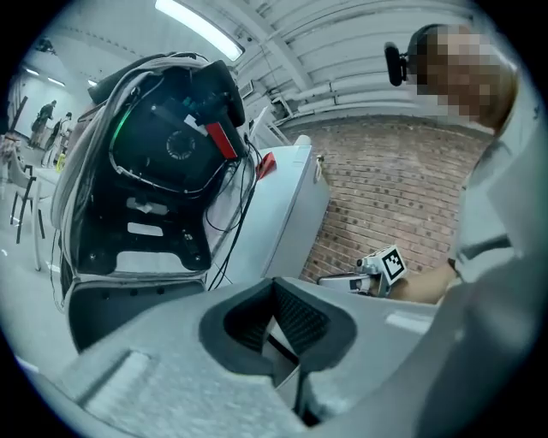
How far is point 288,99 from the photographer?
124.2cm

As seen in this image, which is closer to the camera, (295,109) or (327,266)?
(327,266)

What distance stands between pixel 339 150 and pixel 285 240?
108.1 centimetres

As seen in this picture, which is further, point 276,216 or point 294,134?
point 294,134

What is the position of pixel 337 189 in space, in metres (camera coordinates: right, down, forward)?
(0.536, -0.244, 1.031)

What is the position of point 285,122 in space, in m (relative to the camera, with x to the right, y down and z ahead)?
(0.158, -1.472, 1.725)

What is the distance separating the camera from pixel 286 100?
1.265m

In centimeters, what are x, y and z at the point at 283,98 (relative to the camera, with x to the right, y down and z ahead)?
(10.6, -147.6, 125.7)

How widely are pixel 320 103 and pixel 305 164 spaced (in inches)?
45.67

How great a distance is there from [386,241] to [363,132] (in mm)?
1057

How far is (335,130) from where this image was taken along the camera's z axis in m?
1.196

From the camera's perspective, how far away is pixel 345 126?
1127 millimetres

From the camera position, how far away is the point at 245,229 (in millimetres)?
696

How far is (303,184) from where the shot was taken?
0.638m

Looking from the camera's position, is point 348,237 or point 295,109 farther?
point 295,109

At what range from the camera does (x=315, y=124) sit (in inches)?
54.72

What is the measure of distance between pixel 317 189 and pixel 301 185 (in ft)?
0.636

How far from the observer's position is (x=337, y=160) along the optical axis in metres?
1.099

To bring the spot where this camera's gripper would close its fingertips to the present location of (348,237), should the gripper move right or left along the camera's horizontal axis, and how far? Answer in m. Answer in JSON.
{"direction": "right", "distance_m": 0.536}

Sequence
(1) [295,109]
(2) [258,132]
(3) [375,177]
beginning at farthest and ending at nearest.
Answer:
(1) [295,109] > (2) [258,132] > (3) [375,177]

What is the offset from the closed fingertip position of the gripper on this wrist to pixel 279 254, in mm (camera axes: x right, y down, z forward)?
(14, 135, 536)

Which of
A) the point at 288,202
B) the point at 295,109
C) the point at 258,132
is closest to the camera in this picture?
the point at 288,202

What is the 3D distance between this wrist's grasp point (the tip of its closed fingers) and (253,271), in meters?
0.538

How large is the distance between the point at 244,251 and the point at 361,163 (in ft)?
3.783

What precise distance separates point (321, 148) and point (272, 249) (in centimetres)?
121.9

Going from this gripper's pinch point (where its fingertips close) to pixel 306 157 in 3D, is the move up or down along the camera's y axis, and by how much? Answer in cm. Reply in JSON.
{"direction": "up", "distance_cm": 34.9}

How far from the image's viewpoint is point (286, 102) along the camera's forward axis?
1.291 metres
